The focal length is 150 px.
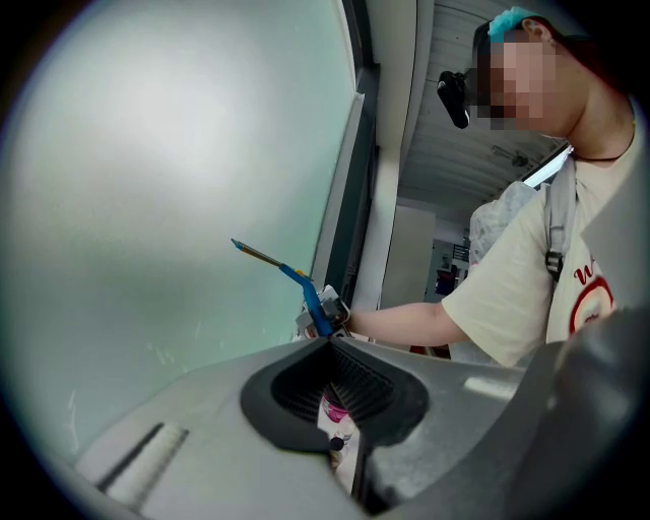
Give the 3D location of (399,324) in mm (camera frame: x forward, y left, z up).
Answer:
(334, -178, -153)

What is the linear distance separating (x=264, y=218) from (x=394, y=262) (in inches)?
51.59

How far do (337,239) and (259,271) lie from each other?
1.102 ft

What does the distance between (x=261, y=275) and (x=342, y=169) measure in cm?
51.5

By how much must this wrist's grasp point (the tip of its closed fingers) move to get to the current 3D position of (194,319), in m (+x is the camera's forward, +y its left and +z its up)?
(0.050, 0.183, -0.024)

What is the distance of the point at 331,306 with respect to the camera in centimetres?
29.7

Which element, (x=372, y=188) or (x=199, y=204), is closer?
(x=199, y=204)

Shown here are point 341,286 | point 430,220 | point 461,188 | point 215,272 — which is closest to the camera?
point 215,272

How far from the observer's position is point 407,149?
1464 millimetres

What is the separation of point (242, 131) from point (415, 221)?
1.495 m

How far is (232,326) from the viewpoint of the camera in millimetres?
230

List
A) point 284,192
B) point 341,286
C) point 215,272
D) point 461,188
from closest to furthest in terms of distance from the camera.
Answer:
point 215,272, point 284,192, point 341,286, point 461,188

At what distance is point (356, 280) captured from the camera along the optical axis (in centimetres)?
140.0

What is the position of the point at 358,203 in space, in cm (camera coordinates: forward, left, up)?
(56.7, -12.5, 22.6)

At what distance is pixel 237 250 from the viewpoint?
0.217m

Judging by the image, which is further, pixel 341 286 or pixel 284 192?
pixel 341 286

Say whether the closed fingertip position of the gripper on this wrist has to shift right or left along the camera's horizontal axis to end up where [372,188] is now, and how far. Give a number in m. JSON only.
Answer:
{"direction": "right", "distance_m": 0.437}

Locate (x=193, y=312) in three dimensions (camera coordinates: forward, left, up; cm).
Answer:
(15.8, 17.3, -6.7)

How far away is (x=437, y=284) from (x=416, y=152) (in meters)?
2.441

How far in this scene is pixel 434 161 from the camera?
162.1cm

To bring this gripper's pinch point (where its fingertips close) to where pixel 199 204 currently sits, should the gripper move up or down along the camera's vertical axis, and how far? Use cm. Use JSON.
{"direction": "up", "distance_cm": 11.9}

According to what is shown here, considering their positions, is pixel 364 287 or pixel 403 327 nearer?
pixel 403 327

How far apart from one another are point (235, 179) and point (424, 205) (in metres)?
3.048

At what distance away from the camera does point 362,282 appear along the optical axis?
4.549 feet

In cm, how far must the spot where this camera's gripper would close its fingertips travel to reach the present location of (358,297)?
133.7

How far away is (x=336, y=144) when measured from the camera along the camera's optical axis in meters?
0.499

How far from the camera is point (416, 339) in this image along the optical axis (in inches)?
12.38
